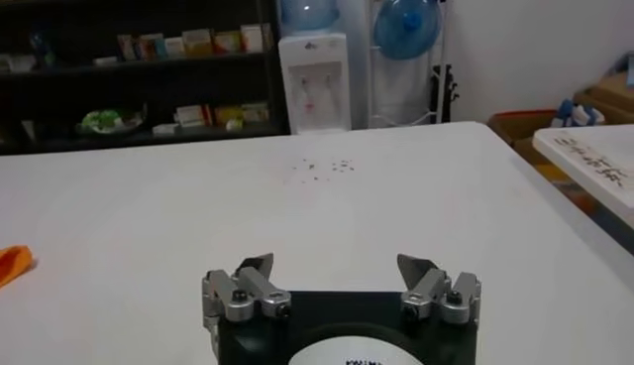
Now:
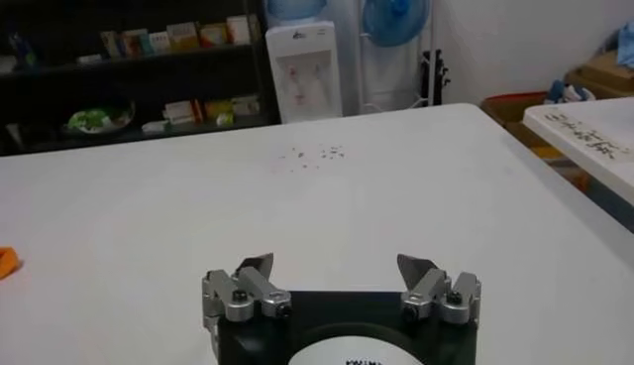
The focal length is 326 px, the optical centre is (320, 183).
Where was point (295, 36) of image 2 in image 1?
[307, 46]
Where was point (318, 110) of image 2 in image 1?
[327, 120]
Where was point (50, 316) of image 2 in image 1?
[65, 317]
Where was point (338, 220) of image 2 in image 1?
[347, 234]
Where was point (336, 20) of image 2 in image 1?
[348, 32]
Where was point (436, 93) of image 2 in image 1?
[445, 108]
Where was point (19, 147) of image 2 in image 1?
[32, 143]
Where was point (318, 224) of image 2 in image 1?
[328, 237]
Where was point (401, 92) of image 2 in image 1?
[410, 105]
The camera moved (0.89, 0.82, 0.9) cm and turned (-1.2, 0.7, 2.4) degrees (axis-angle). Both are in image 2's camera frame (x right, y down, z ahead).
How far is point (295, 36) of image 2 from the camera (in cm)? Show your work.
Match in image 1: (307, 46)
Lens distortion: small
With the camera's turn undone = (307, 46) rotated by (1.2, -0.7, -2.4) degrees = (297, 39)
Parallax in y = 39 - 36 = 3 px, too small to triangulate
Estimated depth ≈ 137.4 cm
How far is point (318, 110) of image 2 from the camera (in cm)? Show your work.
Match in image 1: (327, 120)
Lens distortion: small
With the camera's turn undone = (327, 120) rotated by (1.2, -0.7, -2.4) degrees = (320, 113)
Parallax in y = 113 - 110 = 3 px, too small to triangulate
Estimated depth ≈ 157.0 cm
